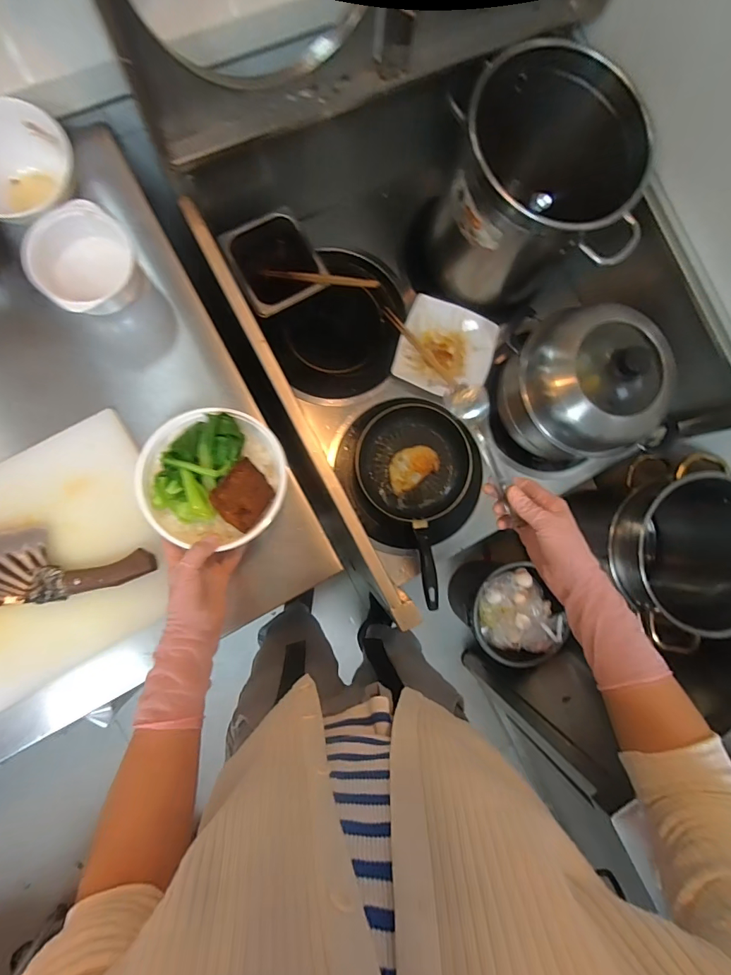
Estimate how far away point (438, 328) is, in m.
0.914
